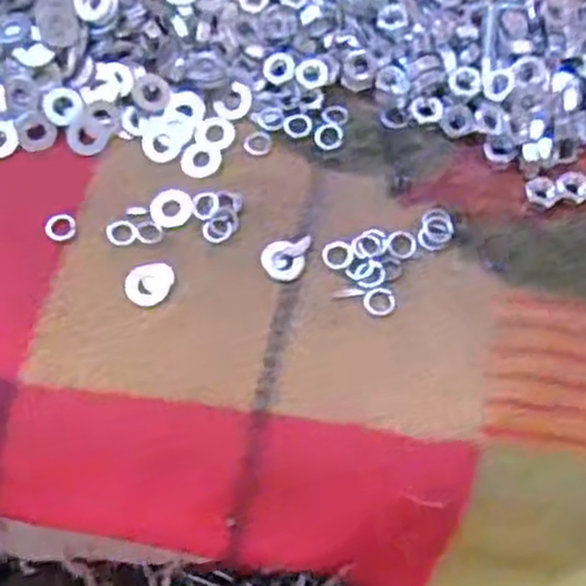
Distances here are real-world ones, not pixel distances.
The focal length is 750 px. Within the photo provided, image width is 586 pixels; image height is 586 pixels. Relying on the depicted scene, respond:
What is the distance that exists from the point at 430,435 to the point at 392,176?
0.11 m

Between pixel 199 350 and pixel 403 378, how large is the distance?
7.7 cm

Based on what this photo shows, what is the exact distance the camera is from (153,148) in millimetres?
320

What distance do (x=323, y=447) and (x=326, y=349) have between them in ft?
0.12

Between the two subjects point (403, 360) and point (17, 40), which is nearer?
point (403, 360)

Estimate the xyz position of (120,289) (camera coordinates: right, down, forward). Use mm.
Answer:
(-68, -1, 293)

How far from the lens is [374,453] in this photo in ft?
0.88

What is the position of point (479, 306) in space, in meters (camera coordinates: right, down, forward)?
(0.072, 0.005, 0.289)

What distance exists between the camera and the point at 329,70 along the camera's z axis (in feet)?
1.07

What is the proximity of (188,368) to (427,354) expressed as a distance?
9.0 centimetres

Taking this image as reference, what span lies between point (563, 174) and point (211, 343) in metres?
0.16

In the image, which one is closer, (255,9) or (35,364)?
(35,364)

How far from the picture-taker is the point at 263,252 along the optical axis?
299 mm

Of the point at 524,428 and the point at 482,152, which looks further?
the point at 482,152

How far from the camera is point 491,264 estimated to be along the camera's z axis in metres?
0.30

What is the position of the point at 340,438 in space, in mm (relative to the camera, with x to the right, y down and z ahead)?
(17, 53, 270)

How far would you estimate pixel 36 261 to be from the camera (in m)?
0.30

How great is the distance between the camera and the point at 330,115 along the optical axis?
1.062 feet

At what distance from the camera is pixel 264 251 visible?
299mm

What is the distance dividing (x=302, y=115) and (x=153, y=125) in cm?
6.4

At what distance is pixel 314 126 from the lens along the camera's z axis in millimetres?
322
